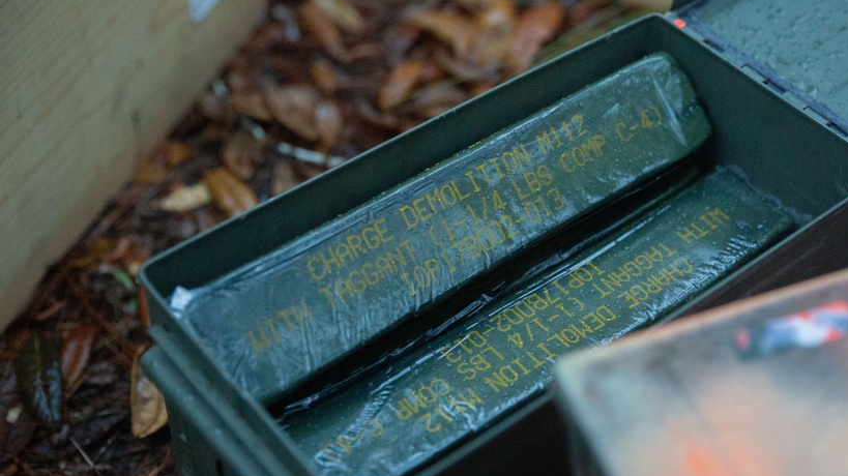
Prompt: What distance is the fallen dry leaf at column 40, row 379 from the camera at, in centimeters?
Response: Looks like 81 cm.

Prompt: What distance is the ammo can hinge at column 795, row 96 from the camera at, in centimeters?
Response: Looks like 73 cm.

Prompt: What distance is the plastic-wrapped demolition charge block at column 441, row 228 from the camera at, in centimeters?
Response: Looks like 69 cm.

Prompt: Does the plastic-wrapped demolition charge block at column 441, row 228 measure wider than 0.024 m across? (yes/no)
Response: Yes

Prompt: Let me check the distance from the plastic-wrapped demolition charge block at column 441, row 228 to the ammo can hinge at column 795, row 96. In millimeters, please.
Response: That's roughly 179 mm.

